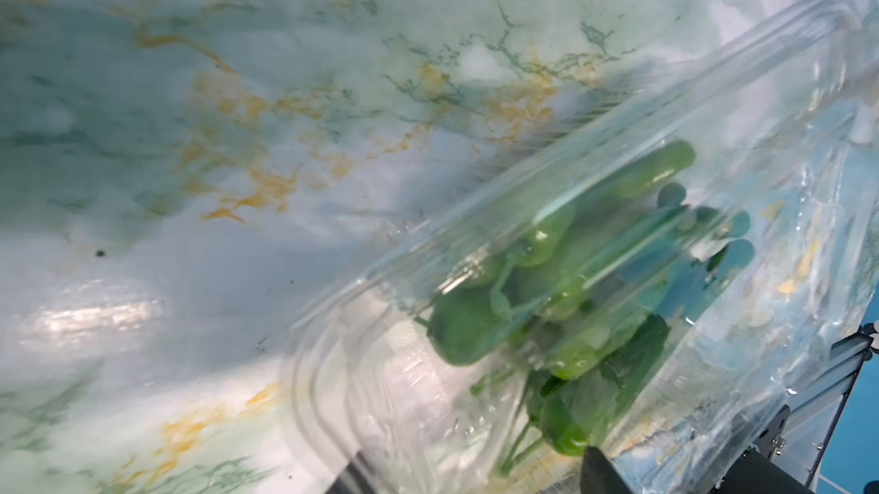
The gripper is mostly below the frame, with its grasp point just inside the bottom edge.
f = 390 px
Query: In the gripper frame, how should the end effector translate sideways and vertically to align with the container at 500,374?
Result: Shift 0.013m to the right and 0.023m down.
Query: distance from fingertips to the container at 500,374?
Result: Around 0.061m, I'd say.
